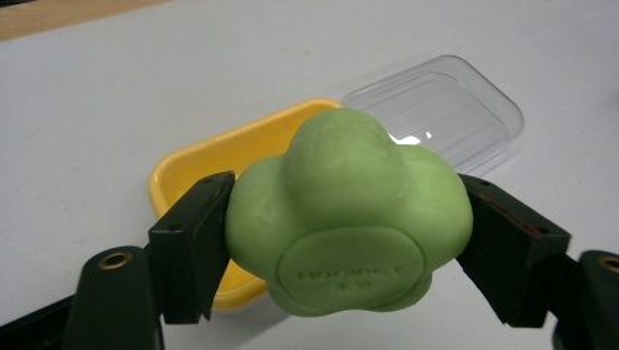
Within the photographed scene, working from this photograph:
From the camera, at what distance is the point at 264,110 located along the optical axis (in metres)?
0.306
